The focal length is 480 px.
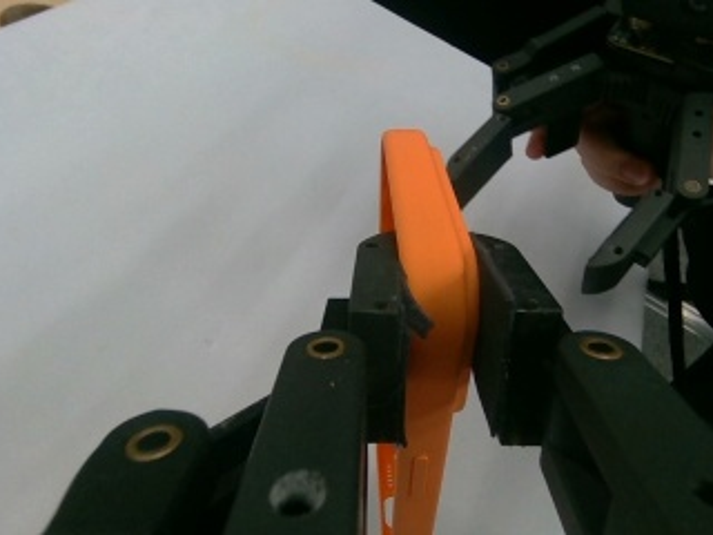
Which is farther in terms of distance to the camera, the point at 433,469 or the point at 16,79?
the point at 16,79

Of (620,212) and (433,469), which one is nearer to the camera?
(433,469)

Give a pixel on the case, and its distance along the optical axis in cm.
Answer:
[426,257], 9.4 cm

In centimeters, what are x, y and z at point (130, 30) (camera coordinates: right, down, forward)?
(-17.5, -18.4, 38.0)

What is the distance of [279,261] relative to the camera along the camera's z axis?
29.9 centimetres

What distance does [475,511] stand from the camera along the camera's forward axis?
0.242 m

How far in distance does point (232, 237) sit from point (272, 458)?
0.852ft

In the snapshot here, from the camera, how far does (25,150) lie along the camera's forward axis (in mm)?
297

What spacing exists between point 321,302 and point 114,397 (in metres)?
0.117

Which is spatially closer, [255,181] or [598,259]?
[598,259]

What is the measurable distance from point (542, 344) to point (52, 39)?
0.410 m

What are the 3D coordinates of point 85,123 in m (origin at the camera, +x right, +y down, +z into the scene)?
(-0.175, -0.093, 0.320)

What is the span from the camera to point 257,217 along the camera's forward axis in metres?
0.314

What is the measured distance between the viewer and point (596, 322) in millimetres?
335

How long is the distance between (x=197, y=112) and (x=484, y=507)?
314 millimetres

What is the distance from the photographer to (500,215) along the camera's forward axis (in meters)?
0.372

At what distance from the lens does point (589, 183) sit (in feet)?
1.392

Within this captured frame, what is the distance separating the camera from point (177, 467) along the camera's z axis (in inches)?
2.20
